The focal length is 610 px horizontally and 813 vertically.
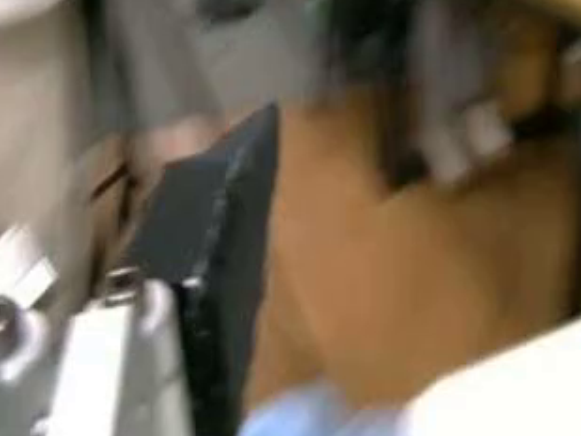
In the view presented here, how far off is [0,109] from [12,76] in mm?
33

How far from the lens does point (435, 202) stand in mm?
2011

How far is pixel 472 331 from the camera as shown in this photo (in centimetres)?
157.9

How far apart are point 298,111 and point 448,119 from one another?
77.6 centimetres

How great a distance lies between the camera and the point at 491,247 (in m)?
1.819

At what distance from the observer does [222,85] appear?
2.712 metres

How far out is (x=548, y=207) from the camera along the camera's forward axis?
1927mm

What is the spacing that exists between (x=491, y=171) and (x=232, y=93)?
3.760ft

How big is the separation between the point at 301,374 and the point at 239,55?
1.722 meters

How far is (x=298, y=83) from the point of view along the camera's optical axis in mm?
2722

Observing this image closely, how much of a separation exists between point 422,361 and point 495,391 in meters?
1.160

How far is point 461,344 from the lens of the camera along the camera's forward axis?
154.8 cm

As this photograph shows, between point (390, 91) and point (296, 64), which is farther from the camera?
point (296, 64)

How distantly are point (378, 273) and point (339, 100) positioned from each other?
94.9 cm

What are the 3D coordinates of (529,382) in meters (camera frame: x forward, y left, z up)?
(0.394, -0.158, -0.082)

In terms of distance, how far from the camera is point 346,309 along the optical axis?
1.683 metres

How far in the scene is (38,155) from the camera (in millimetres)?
826

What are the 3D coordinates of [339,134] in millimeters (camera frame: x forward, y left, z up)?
(2370, -193, 249)

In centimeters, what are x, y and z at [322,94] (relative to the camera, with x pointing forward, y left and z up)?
(263.0, -14.1, 40.5)
